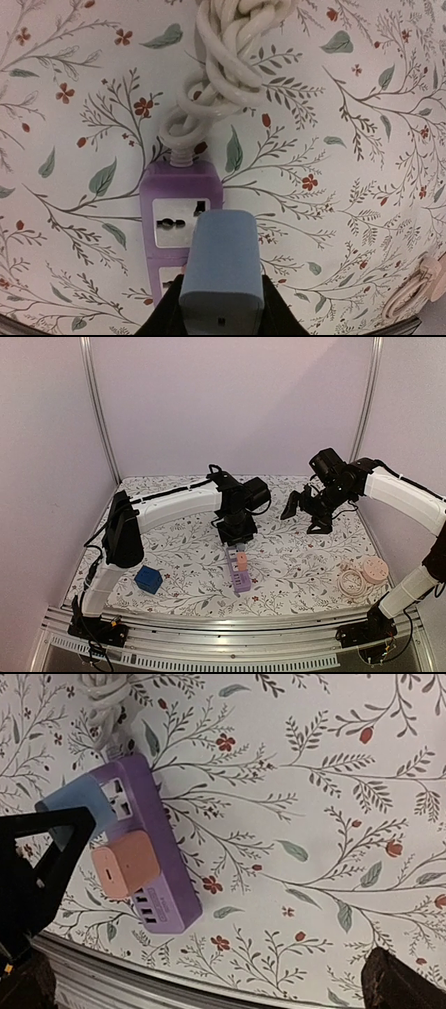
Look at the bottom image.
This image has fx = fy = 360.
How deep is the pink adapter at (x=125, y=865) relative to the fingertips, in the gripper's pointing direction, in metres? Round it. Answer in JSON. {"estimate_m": 0.15}
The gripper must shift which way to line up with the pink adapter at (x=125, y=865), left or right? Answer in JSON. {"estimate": "left"}
